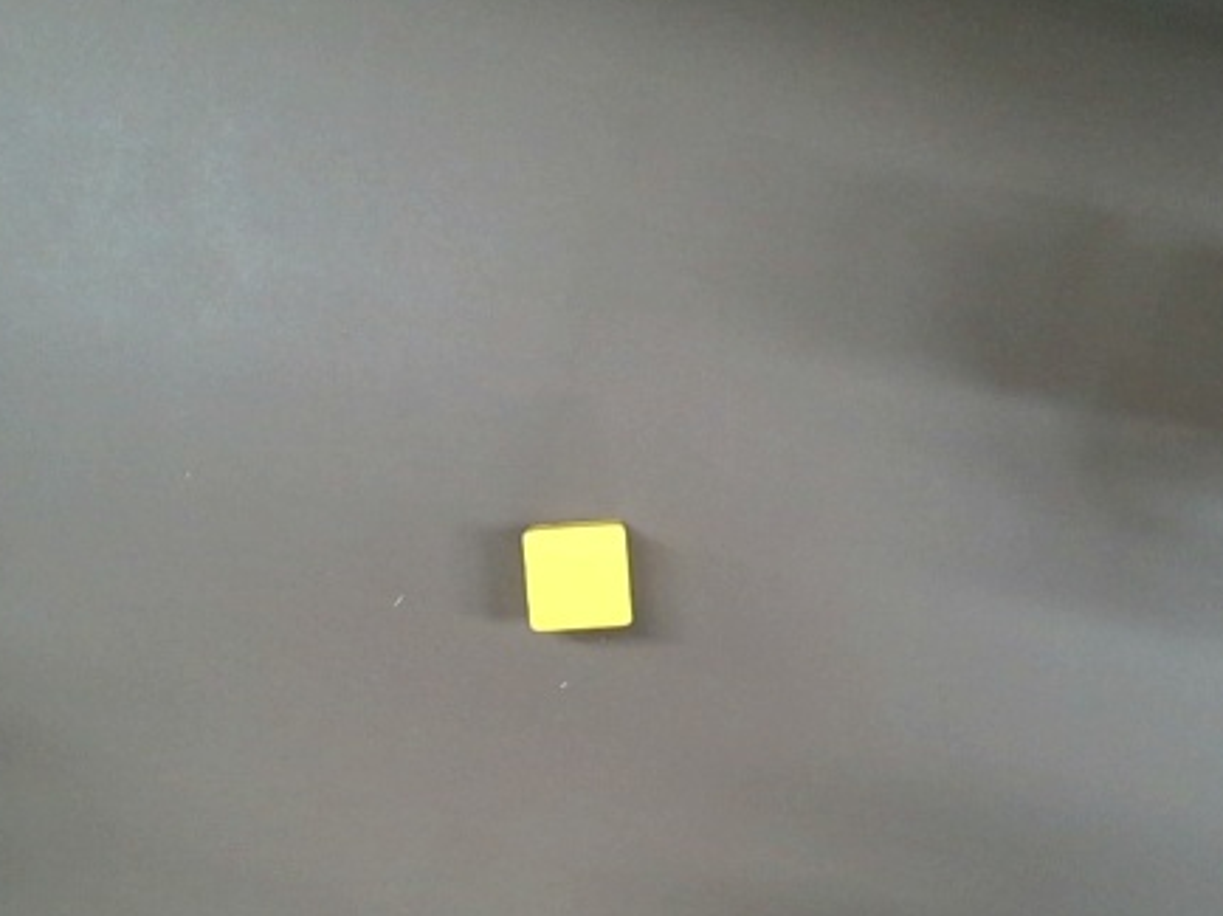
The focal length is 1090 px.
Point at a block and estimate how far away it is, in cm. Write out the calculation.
Pixel: (576, 576)
Opposite edges: (521, 581), (634, 574)
Apparent size = √((634 − 521)² + (581 − 574)²) = 113 px
Physical size ≈ 5.4 cm
Distance from the camera = focal length × physical size / apparent size = 1090 × 5.4 / 113 = 52.1 cm
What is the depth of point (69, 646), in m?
0.591
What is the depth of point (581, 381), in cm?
56.4
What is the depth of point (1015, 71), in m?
0.537
